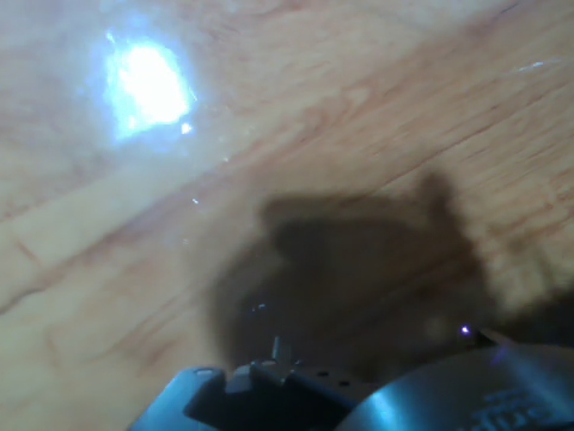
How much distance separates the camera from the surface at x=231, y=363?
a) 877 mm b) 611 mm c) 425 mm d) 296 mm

c

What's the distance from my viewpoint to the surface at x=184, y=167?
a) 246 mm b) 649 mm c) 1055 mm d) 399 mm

d

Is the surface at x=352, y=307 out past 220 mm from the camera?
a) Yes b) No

a

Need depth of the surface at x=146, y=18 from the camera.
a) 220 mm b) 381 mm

b

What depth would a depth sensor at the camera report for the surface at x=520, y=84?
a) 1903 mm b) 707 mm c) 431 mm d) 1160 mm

c

